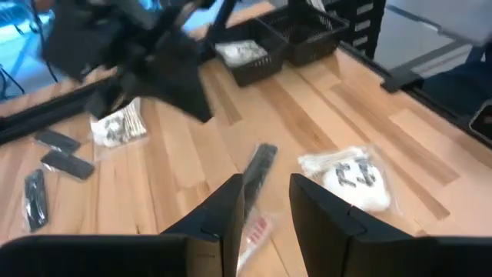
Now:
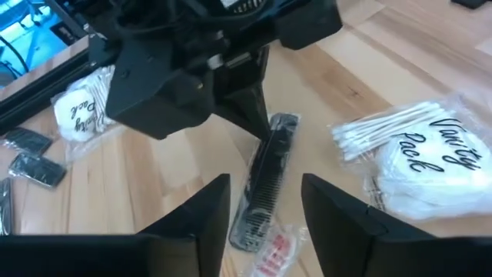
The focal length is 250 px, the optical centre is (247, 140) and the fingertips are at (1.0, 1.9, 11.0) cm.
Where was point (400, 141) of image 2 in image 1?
[336, 168]
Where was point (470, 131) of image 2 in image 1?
[374, 166]
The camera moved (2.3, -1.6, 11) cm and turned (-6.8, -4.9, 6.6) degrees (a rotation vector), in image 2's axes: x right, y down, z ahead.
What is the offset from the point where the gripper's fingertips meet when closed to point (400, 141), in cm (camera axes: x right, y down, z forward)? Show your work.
In image 1: (336, 168)
Lens distortion: small
Corrected for the turn = (336, 168) rotated by (6.8, 4.9, -6.6) degrees = (362, 127)
Shift in x = 362 - 400 = -38 px
Pixels from centre = 362 - 247 = 115 px
Depth = (focal length · move right - pixels from centre · move ahead) / shift = (250 · 2.3 - 115 · 11) / (-38) = (575 - 1265) / (-38) = -690 / (-38) = 18.2 cm
Right of the camera ≈ 11.3 cm
Down from the camera ≈ 0.0 cm
From the fingertips = (right, down, depth) - fingertips = (11.3, 0.0, 18.2) - (1.0, 1.9, 11.0) = (10.3, -1.9, 7.2) cm
Between the fingers? no
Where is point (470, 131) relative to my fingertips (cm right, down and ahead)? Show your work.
In image 1: (374, 166)
Lens distortion: small
Corrected for the turn = (374, 166) rotated by (6.8, 4.9, -6.6) degrees = (402, 120)
Shift in x = 402 - 470 = -68 px
Pixels from centre = 402 - 247 = 155 px
Depth = (focal length · move right - pixels from centre · move ahead) / shift = (250 · 2.3 - 155 · 11) / (-68) = (575 - 1705) / (-68) = -1130 / (-68) = 16.6 cm
Right of the camera ≈ 15.0 cm
Down from the camera ≈ -0.7 cm
From the fingertips = (right, down, depth) - fingertips = (15.0, -0.7, 16.6) - (1.0, 1.9, 11.0) = (14.0, -2.6, 5.6) cm
Between the fingers? no
